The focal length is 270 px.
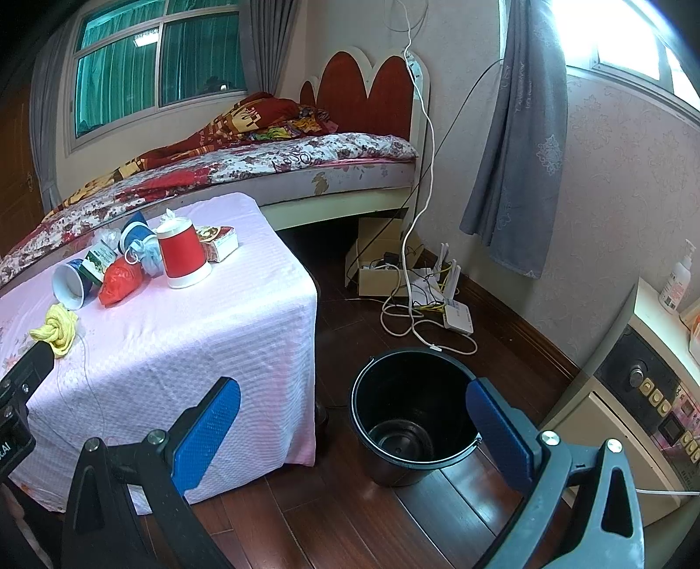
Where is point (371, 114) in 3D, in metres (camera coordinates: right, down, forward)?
(0.088, -0.924, 1.098)

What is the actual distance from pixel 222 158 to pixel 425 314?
0.94 meters

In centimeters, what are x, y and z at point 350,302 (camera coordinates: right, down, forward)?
(-1.2, 0.6, 99.8)

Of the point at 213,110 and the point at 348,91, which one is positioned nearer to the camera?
the point at 348,91

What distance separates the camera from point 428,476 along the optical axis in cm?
50.8

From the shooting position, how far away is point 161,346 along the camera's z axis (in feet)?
0.78

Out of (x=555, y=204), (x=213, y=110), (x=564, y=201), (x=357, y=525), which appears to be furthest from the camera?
(x=213, y=110)

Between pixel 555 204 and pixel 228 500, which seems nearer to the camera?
pixel 228 500

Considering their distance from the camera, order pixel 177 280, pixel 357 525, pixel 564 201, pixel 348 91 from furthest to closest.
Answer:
pixel 348 91
pixel 564 201
pixel 357 525
pixel 177 280

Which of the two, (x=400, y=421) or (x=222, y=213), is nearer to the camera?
(x=222, y=213)

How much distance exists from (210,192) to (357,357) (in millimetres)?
661

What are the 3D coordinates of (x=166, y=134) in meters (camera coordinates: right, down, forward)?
(-1.420, -1.268, 1.373)

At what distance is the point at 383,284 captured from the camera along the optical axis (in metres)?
0.98

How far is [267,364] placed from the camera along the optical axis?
1.048 feet

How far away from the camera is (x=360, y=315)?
94.6 cm

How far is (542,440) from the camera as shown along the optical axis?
0.200 ft

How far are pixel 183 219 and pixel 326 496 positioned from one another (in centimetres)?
58.7

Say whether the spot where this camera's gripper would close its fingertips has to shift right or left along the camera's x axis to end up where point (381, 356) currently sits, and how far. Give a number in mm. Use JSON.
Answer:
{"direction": "right", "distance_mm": 50}

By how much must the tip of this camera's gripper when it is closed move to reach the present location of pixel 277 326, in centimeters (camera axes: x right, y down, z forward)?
(-9.0, -0.7, 17.5)

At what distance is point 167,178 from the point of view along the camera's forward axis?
60.1cm

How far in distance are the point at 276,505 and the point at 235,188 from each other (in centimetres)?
83.6

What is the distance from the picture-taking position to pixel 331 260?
1233 millimetres

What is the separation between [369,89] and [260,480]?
1586mm

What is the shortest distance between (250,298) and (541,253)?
67.5 centimetres

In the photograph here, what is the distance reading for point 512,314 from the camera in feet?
2.81

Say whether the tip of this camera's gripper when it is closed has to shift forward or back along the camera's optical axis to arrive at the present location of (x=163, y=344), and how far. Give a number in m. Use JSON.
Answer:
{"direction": "forward", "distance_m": 0.110}

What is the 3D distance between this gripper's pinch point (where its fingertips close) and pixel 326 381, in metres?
0.63
